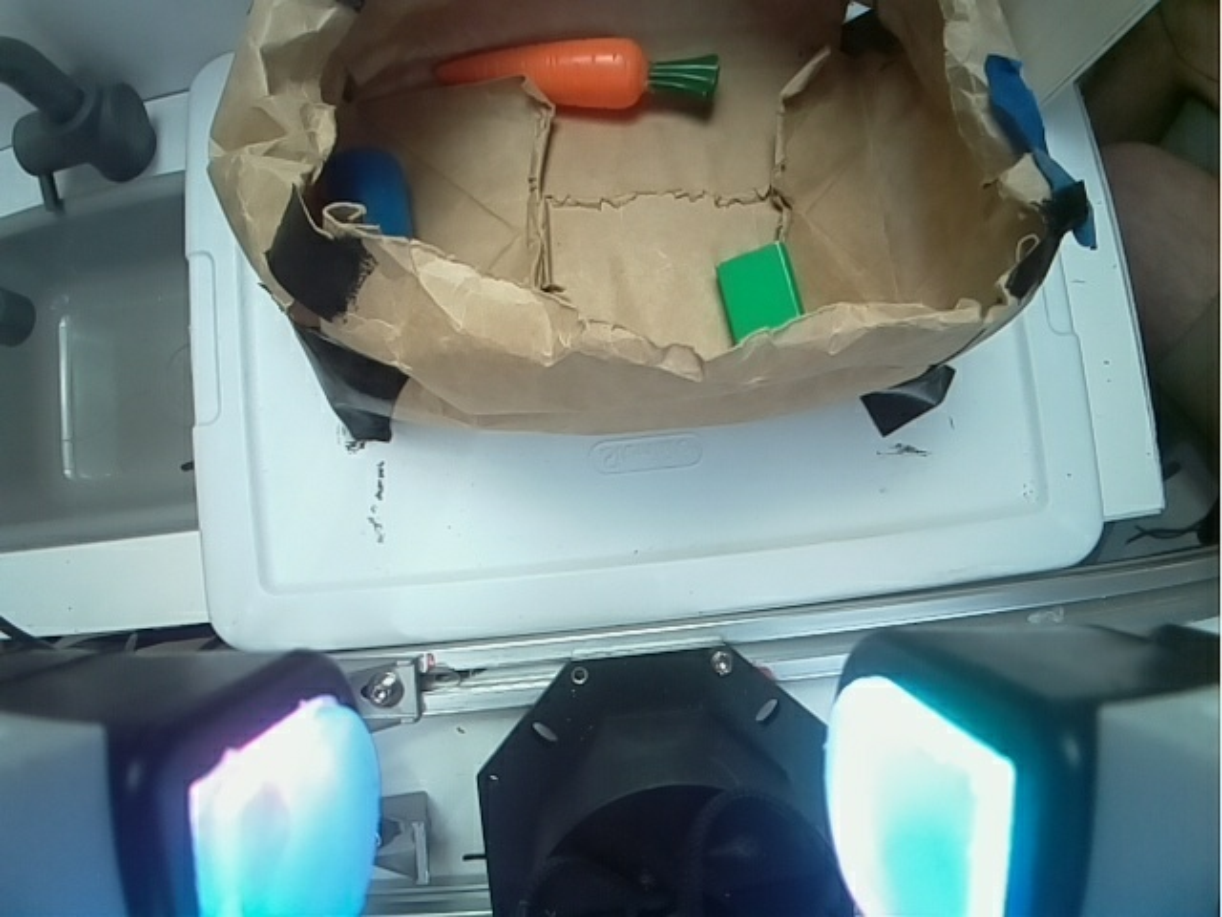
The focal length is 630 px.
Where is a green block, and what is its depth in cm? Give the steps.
Pixel: (764, 293)
Endpoints: (722, 304), (793, 280)
Span in pixels = √((793 − 722)² + (304 − 280)²) = 75 px
True span ≈ 3.0 cm
Distance = focal length × true span / span in pixels = 630 × 3.0 / 75 = 25.2 cm
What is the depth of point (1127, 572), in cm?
26.6
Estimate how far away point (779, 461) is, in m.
0.274
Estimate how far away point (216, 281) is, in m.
0.287
